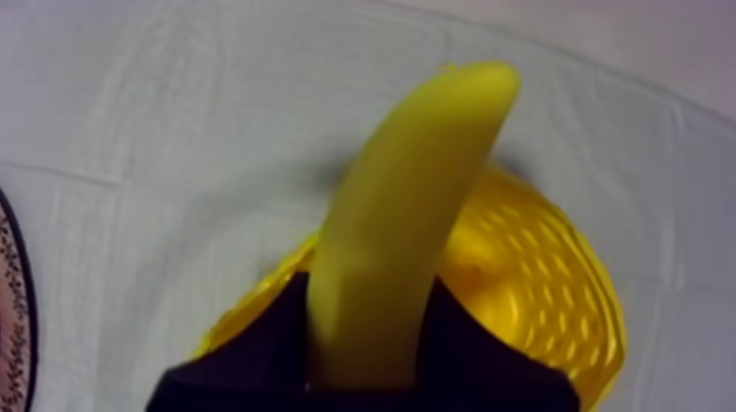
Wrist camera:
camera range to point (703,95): 31.4 cm
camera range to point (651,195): 31.2 cm
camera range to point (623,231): 30.6 cm
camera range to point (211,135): 29.4 cm
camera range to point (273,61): 30.6 cm
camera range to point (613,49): 30.4 cm
